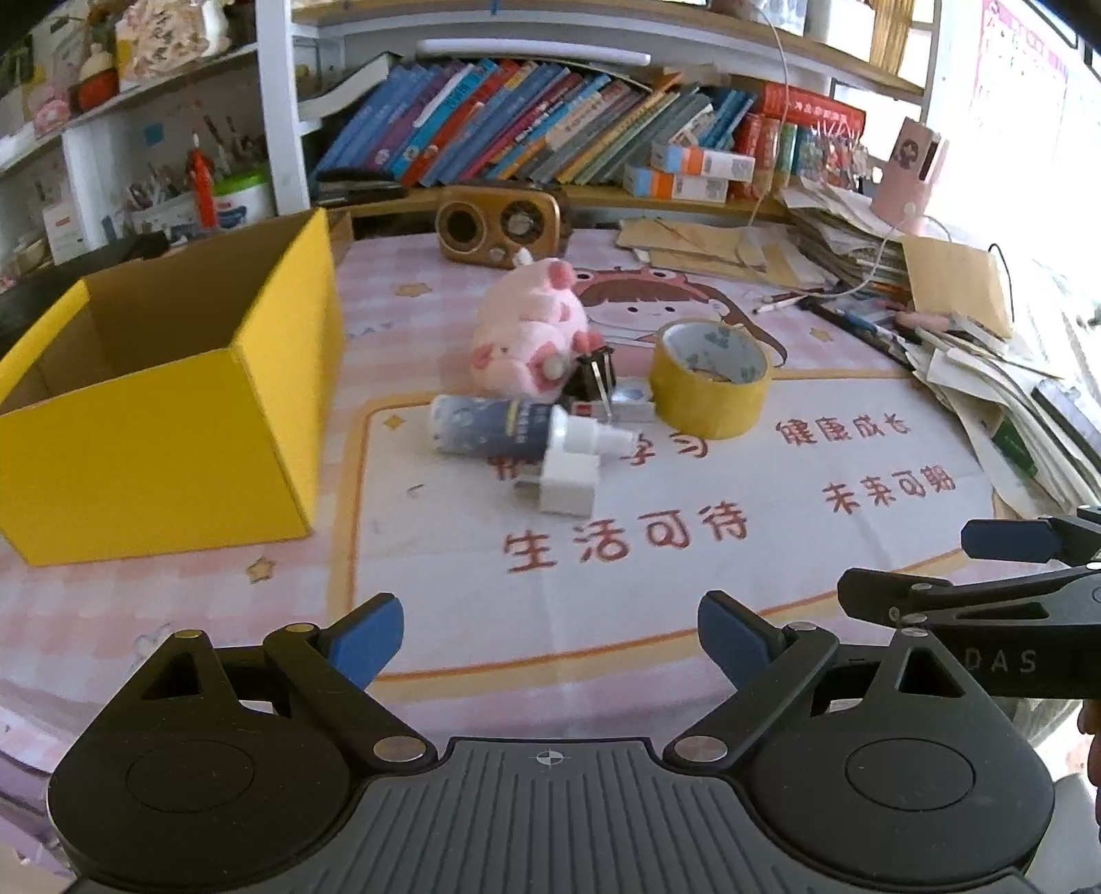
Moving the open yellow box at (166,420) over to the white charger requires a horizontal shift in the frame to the right.
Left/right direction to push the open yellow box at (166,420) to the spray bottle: right.
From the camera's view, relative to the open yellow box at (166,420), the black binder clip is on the right.
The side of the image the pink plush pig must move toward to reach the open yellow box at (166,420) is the left.
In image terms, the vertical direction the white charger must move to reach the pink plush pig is up.
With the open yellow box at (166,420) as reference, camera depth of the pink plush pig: farther.
